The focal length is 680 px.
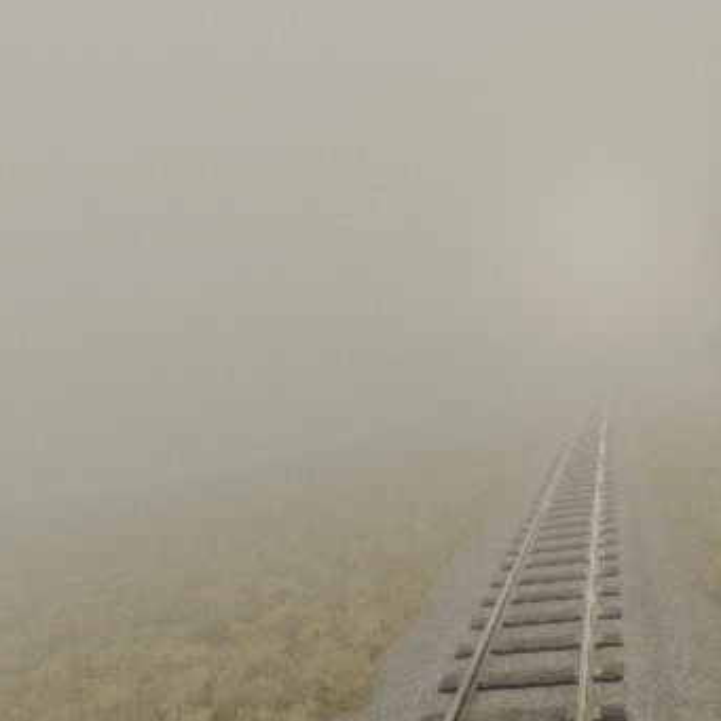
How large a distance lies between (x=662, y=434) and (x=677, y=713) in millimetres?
27896

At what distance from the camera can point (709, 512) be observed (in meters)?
17.5

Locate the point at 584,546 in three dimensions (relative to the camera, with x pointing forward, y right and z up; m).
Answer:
(15.26, 5.10, -4.08)

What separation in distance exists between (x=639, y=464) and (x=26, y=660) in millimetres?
20147

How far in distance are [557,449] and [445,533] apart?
1572 cm

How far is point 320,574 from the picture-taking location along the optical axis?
18.3 metres

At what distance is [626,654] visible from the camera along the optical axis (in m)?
9.68

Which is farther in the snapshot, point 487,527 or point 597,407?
point 597,407

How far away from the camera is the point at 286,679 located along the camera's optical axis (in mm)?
12120

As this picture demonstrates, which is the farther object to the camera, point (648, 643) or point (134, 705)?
point (134, 705)

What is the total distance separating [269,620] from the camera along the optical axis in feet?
50.7

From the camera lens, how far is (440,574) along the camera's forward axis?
54.1ft

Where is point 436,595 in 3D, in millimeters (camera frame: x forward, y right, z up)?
(14764, 1717, -4756)

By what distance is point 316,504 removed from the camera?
30.8 meters

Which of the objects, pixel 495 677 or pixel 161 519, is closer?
pixel 495 677

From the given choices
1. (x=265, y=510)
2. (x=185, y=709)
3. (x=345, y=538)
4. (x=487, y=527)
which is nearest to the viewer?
(x=185, y=709)

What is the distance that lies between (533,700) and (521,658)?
1325mm

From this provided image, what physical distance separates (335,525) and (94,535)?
13.1 m

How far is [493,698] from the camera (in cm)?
931

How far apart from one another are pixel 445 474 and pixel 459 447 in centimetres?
955

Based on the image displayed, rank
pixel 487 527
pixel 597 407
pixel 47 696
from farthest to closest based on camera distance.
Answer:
pixel 597 407, pixel 487 527, pixel 47 696
